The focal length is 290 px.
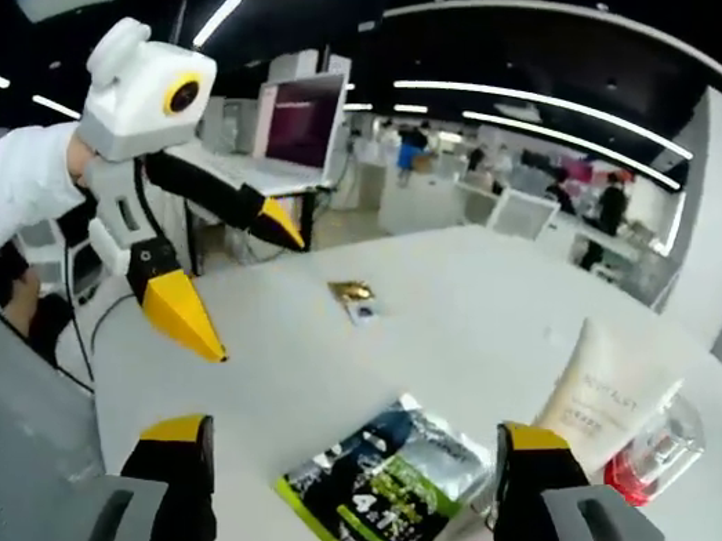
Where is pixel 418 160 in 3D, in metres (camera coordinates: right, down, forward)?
(0.582, -1.108, 2.766)

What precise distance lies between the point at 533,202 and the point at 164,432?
1.855 meters

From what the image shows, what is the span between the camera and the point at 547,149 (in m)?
3.259

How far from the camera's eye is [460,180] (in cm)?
255.0

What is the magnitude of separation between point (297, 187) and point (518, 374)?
0.493 metres

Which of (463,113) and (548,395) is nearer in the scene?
(548,395)

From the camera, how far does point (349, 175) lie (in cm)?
352.7

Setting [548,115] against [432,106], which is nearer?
[548,115]

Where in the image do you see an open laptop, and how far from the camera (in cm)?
(304,123), 58.8 cm

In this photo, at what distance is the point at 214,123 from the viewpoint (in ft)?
11.821

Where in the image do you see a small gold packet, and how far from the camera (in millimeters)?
(355, 300), 433 millimeters

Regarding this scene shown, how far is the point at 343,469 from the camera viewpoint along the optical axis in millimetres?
192

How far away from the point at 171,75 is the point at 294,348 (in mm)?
292

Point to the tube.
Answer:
(608, 399)

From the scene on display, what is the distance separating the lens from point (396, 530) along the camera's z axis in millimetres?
146

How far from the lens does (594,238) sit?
171.8 cm

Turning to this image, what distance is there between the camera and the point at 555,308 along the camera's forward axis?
50.2 centimetres

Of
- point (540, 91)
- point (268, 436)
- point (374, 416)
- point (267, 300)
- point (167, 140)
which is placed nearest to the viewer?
point (167, 140)

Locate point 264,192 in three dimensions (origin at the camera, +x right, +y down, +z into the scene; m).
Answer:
(-0.176, -0.144, 0.503)

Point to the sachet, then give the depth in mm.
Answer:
[380, 489], 178 mm

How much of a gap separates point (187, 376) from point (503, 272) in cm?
64.9
